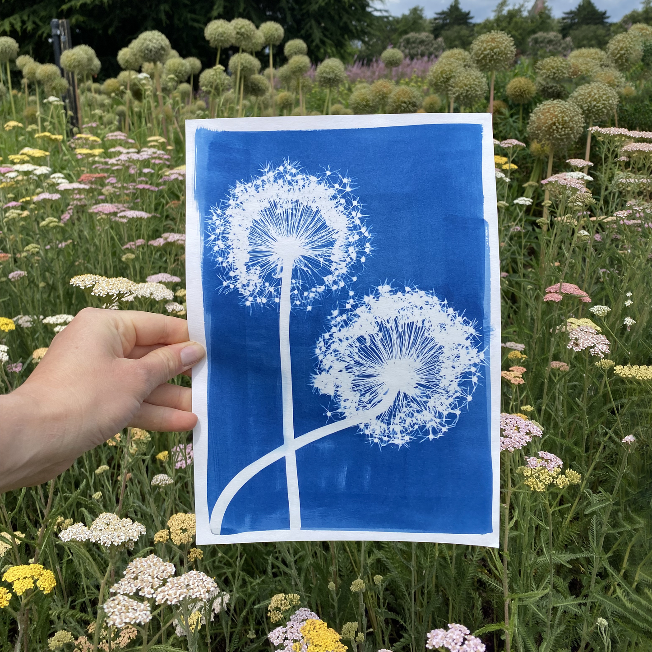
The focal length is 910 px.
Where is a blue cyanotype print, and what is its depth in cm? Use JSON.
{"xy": [347, 329], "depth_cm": 63.1}
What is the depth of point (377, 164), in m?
0.635
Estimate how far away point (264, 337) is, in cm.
63.4
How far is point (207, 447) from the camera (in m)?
0.640
